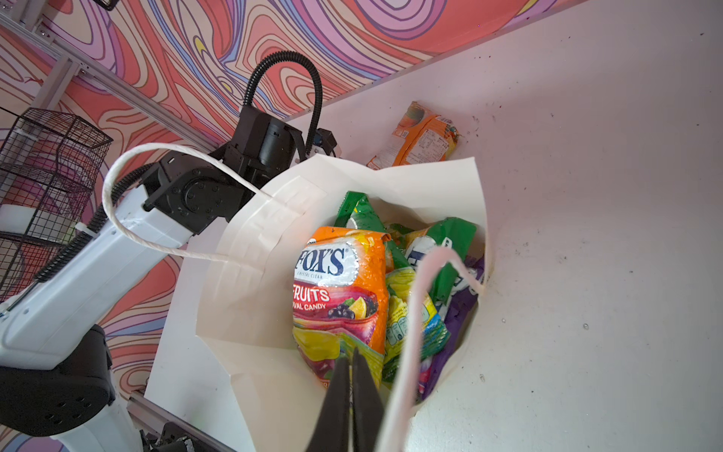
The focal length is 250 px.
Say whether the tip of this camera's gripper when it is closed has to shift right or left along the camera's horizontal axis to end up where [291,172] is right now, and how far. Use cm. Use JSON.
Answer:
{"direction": "left", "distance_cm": 4.8}

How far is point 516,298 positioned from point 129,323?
91.2 cm

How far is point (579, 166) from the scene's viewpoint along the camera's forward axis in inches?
12.96

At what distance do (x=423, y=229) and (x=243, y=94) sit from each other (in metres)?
0.680

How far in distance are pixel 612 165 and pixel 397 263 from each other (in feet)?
1.042

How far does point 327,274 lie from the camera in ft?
0.696

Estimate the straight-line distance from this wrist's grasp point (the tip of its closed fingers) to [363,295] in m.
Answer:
0.103

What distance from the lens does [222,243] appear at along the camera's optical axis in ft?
0.803

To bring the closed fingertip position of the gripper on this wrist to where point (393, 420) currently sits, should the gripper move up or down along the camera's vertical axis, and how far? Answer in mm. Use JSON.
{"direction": "down", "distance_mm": 19}

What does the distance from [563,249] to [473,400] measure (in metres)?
0.205

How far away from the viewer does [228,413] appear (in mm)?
496

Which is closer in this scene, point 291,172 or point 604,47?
point 291,172

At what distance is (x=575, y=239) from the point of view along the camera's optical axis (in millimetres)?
308

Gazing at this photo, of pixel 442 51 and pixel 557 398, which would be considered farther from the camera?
pixel 442 51

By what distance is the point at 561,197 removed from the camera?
0.329 m

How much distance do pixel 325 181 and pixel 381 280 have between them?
3.94 inches

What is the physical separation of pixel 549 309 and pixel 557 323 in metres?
0.015

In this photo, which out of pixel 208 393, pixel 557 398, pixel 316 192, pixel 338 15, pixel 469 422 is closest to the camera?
pixel 316 192

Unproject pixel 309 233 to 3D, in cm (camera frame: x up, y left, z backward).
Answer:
(-0.9, 4.2, -28.3)

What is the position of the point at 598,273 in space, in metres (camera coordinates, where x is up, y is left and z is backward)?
(-0.052, -0.287, -0.288)

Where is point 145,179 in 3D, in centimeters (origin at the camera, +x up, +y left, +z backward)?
(4.5, 21.0, -26.4)

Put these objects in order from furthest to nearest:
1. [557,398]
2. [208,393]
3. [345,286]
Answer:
1. [208,393]
2. [557,398]
3. [345,286]

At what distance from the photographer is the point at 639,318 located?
0.261 meters

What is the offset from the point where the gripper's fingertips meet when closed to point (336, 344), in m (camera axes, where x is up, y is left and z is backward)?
(-0.042, 0.008, -0.116)

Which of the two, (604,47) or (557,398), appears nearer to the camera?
(557,398)

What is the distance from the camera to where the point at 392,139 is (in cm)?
46.4

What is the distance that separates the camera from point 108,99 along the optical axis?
27.36 inches
